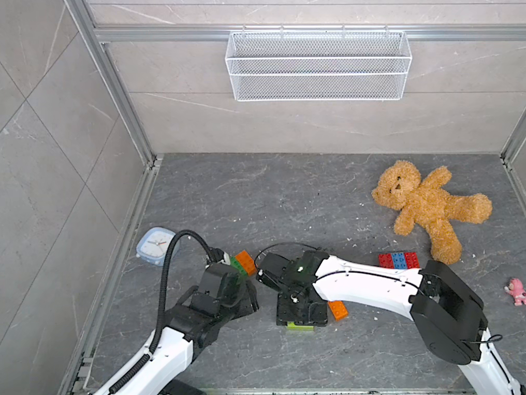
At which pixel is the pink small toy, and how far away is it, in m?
(514, 286), 0.916 m
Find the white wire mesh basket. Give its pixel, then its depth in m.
(369, 70), 0.900 m
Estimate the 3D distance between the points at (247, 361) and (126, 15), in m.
0.858
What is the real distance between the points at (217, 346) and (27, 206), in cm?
48.8
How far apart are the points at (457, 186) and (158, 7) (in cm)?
95.6
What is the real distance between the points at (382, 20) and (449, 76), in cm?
26.2
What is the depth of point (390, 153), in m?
1.250
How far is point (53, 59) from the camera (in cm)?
81.9
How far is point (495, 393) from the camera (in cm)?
60.2
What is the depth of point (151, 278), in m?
0.963
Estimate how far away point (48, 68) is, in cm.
80.1
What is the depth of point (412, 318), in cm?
51.0
